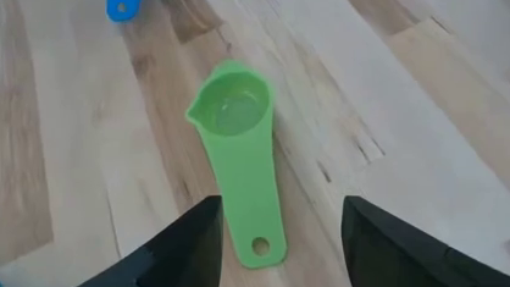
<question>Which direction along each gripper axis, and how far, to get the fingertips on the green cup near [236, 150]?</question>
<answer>Left: 1.7 cm, then down: 3.1 cm, then forward: 12.8 cm.</answer>
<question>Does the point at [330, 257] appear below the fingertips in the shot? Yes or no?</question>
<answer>Yes.</answer>
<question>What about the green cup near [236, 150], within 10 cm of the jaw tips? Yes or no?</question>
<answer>No.</answer>
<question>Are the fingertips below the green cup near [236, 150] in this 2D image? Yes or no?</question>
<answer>Yes.</answer>
